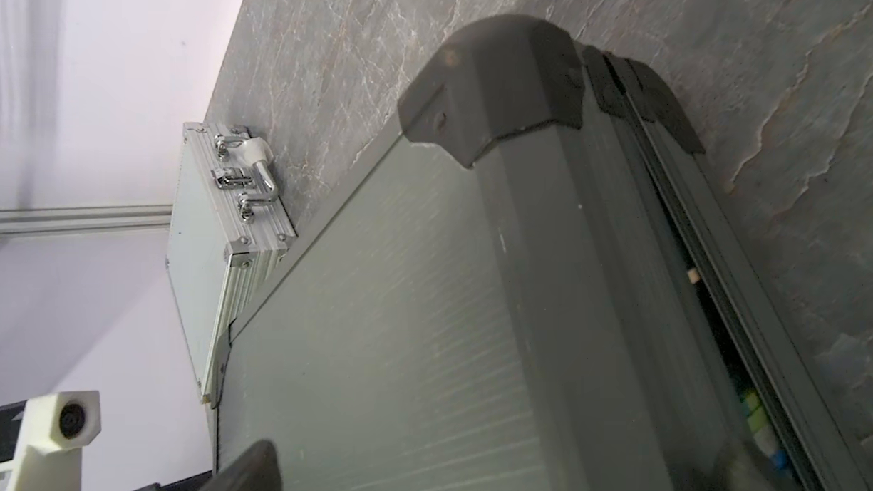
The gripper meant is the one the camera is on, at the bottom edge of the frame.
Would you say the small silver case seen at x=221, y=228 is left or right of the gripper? Left
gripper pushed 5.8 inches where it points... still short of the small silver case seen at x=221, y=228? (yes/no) Yes
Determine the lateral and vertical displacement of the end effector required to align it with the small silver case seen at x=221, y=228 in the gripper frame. Left: 9.8 inches, down: 5.0 inches
